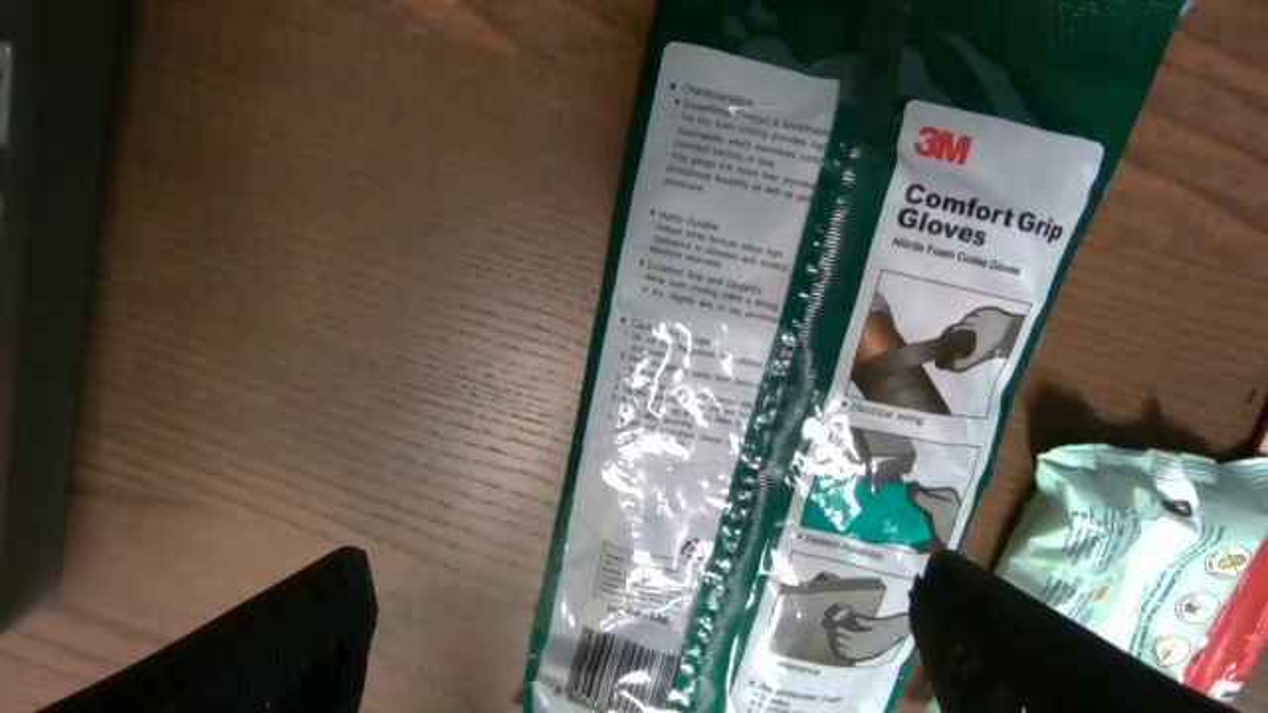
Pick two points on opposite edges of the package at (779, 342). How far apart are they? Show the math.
Actual size ≈ 12.9 cm
Edge pixels: (598, 307), (1013, 388)
Size in the image = √((1013 − 598)² + (388 − 307)²) = 423 px
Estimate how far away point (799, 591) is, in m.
0.212
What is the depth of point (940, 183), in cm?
17.9
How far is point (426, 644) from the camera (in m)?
0.248
